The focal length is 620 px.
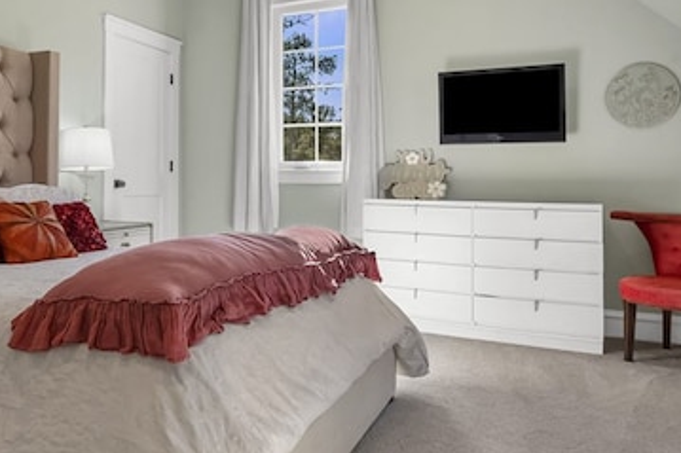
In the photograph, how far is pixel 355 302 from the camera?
8.38 feet

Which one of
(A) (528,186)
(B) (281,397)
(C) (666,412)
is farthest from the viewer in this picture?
(A) (528,186)

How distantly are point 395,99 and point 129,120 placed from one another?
2015mm

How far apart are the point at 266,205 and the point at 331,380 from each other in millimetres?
3043

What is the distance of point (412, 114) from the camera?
15.3 ft

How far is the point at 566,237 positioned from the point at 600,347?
2.14 feet

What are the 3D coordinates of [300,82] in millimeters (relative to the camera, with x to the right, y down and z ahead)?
(-331, -1180, 4997)

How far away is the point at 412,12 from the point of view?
461 cm

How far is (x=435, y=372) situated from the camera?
349 centimetres

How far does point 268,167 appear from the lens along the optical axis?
492 cm

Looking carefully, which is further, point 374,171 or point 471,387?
point 374,171

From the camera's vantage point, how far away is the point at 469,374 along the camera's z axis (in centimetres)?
349

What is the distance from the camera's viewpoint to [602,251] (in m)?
3.95

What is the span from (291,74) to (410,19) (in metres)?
1.05

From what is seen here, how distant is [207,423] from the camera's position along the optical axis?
4.49 feet

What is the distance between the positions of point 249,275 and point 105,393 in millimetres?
569

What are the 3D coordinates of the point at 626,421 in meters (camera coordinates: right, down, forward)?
(1.18, 0.81, 2.96)

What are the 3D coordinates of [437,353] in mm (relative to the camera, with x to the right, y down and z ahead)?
(537, 726, 3857)

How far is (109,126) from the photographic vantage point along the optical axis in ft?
14.0

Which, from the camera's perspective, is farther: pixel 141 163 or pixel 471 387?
pixel 141 163

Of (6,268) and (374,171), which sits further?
(374,171)

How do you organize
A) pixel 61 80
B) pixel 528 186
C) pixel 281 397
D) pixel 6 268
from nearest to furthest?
pixel 281 397 < pixel 6 268 < pixel 61 80 < pixel 528 186

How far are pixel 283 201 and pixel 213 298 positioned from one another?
11.4 feet
